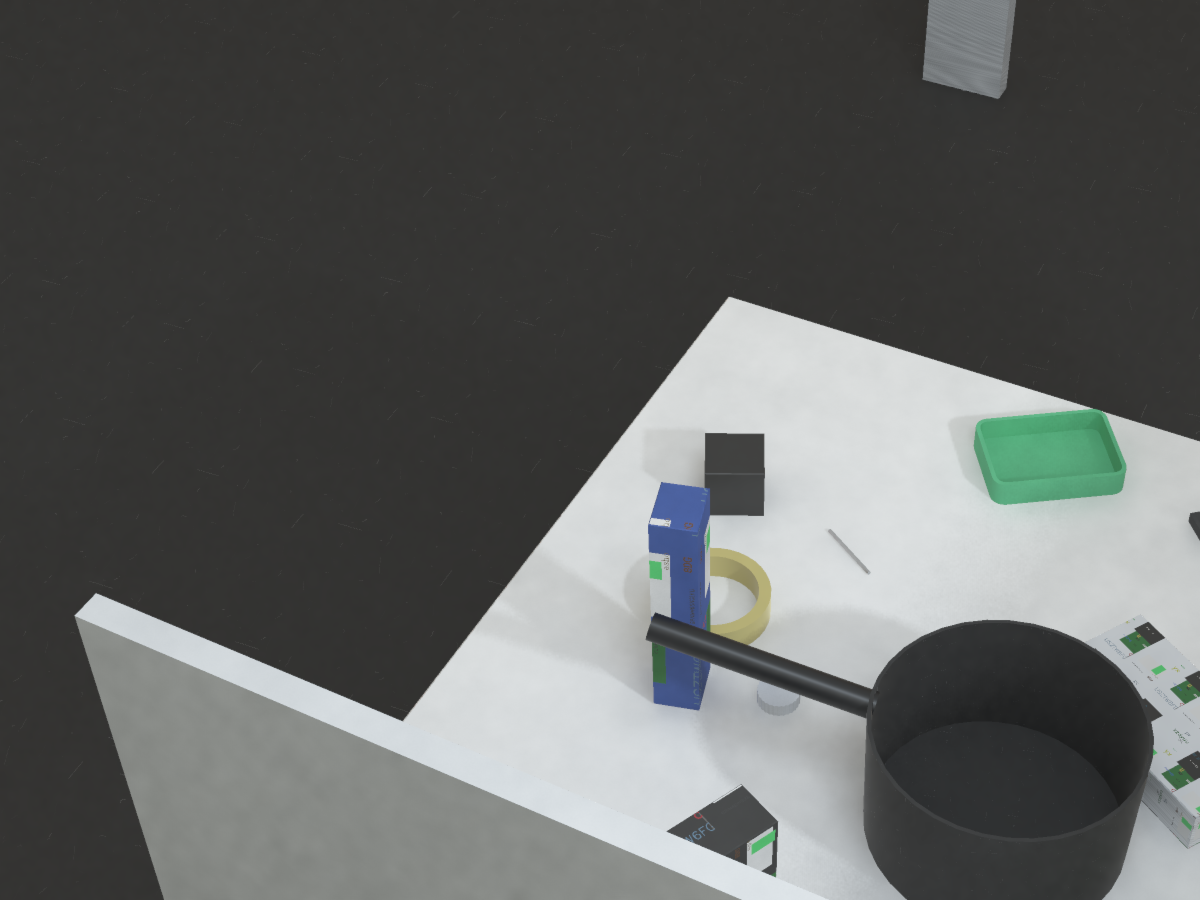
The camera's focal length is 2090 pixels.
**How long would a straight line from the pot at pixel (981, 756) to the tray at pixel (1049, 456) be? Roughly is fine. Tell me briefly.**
0.3 m

